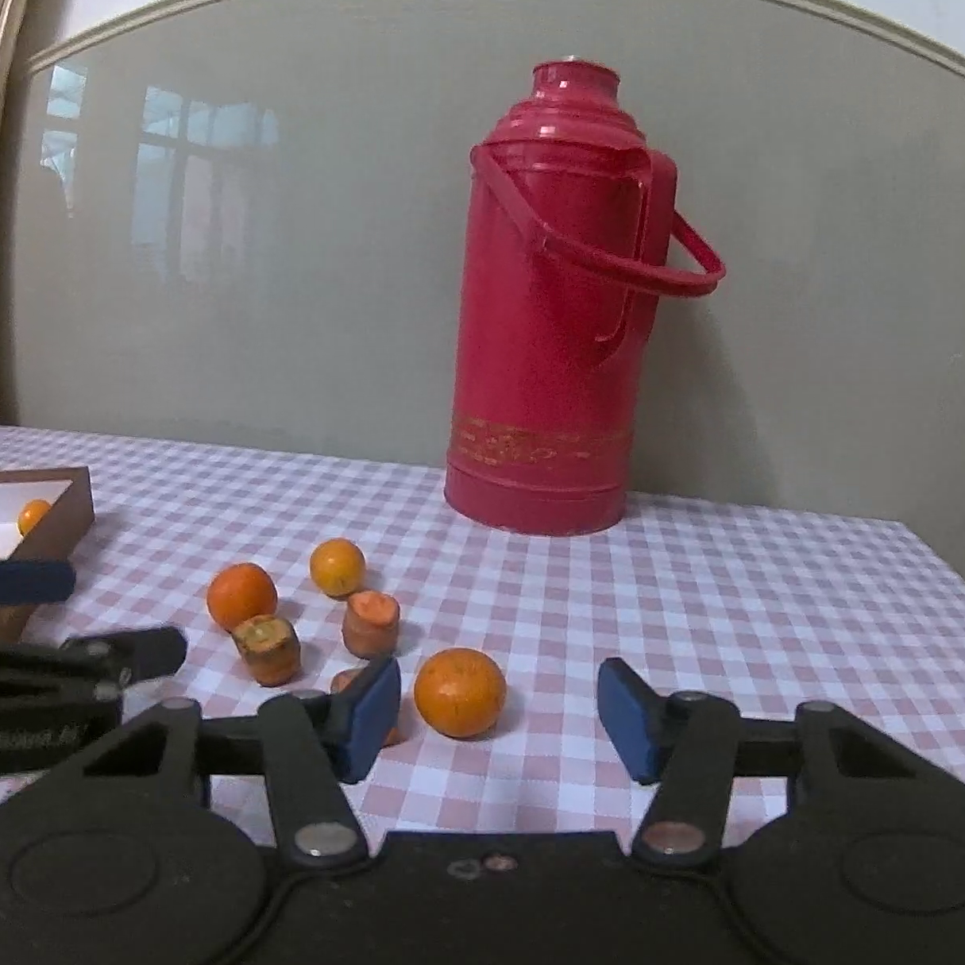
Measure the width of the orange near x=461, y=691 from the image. 3.8 cm.
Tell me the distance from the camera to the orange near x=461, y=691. 23.8 cm.
